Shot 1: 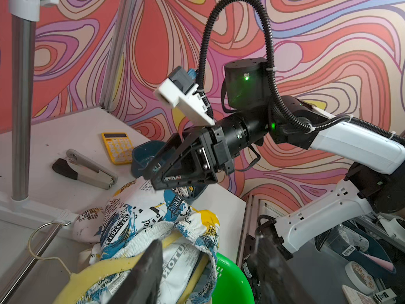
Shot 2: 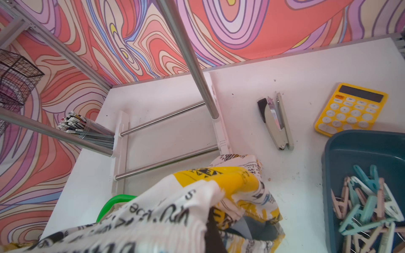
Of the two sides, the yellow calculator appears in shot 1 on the left.
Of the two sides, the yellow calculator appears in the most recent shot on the right.
